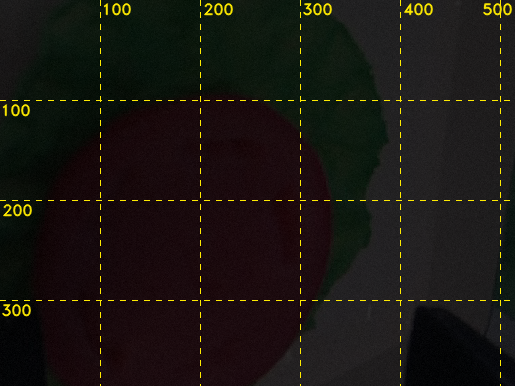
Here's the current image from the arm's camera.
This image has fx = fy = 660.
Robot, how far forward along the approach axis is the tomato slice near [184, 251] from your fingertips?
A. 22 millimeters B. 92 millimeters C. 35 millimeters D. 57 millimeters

C

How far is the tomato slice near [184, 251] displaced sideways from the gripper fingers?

Left 9 millimeters.

